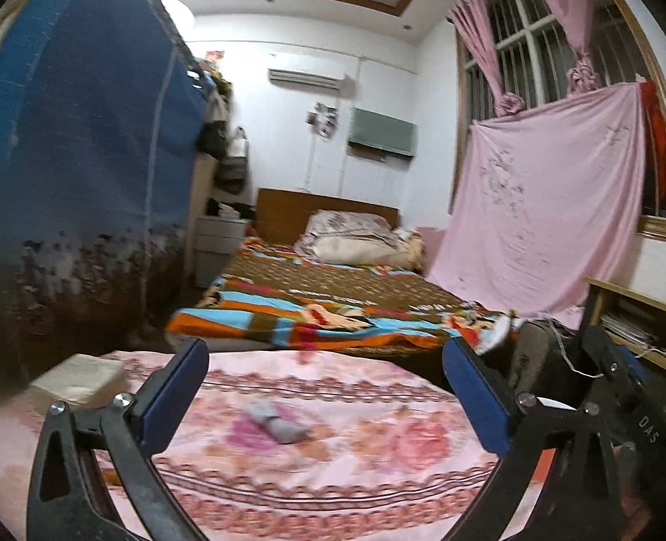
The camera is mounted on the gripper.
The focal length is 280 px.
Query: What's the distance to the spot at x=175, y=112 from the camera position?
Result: roughly 108.2 cm
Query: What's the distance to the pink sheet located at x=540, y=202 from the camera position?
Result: roughly 108.5 cm
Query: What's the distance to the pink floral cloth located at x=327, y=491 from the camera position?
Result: roughly 17.3 cm
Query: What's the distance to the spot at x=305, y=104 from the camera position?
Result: roughly 238.9 cm
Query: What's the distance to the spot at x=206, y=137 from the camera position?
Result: roughly 160.5 cm
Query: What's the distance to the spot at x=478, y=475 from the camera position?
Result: roughly 18.0 cm
